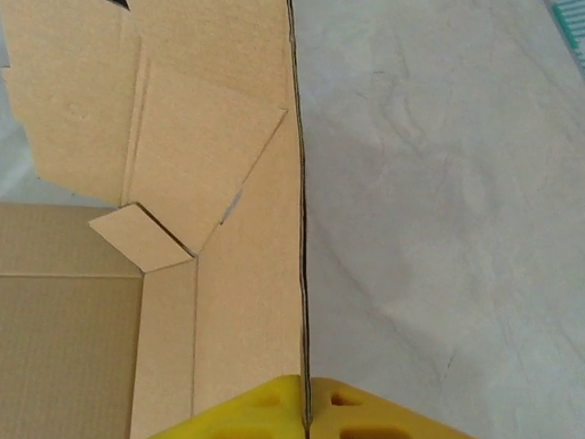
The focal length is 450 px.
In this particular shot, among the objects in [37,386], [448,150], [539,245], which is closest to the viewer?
[37,386]

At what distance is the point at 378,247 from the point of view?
358 mm

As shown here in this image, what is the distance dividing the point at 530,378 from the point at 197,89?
1.043ft

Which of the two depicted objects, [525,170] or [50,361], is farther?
[525,170]

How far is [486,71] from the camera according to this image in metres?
0.49

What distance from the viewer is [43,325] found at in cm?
27.7

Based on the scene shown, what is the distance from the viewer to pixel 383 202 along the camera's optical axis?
0.38 meters

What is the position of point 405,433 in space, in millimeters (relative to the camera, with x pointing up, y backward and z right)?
(-33, -67, 17)

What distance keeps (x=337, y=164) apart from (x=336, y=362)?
0.560 feet

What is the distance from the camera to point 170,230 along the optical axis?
239 millimetres

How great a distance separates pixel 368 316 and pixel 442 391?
0.240 ft

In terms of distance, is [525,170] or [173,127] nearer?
[173,127]

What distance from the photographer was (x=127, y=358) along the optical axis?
27.8 cm

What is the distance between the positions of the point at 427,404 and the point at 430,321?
0.197 ft

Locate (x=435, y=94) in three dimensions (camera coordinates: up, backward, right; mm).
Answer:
(128, -461, 147)

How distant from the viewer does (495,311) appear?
34.8 cm

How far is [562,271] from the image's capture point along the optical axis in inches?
14.95
